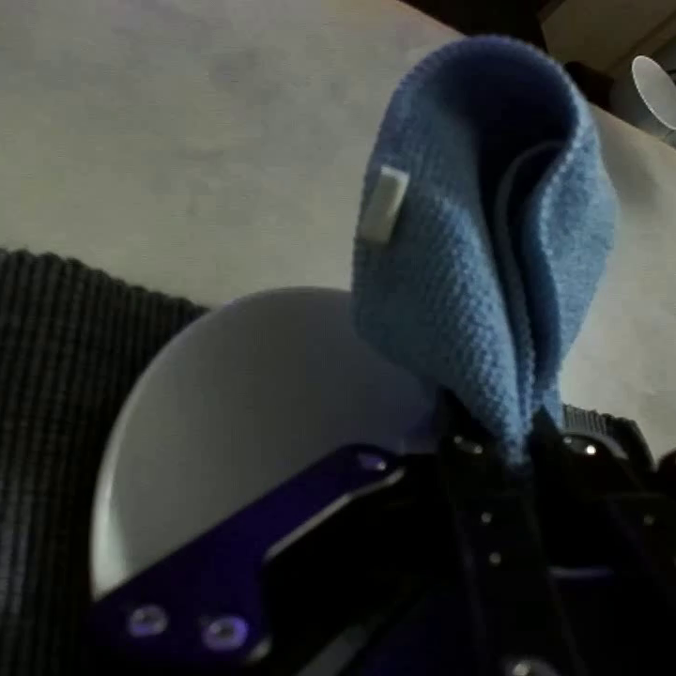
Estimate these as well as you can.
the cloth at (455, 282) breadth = 5.3 centimetres
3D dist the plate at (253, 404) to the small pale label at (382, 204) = 6.3 centimetres
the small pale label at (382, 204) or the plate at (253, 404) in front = The small pale label
